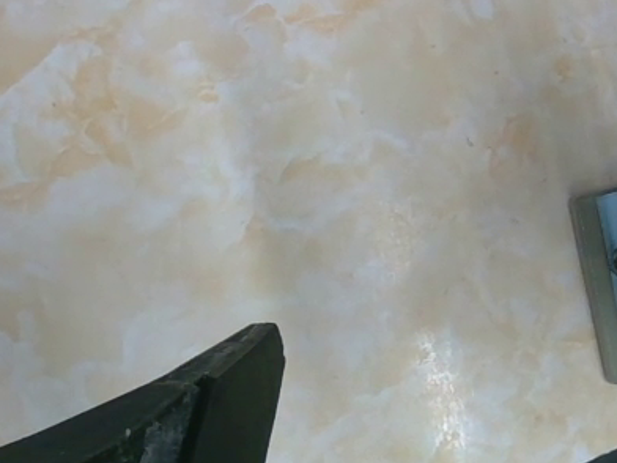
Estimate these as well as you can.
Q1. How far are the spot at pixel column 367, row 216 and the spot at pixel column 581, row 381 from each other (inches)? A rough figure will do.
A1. roughly 6 in

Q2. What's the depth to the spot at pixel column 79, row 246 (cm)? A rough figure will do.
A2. Roughly 29 cm.

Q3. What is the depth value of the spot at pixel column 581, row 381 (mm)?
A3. 337 mm.

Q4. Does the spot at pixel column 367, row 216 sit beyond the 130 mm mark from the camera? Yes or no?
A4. yes

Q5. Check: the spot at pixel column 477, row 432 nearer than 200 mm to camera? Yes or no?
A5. no

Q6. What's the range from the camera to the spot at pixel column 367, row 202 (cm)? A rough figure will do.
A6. That's 32 cm.

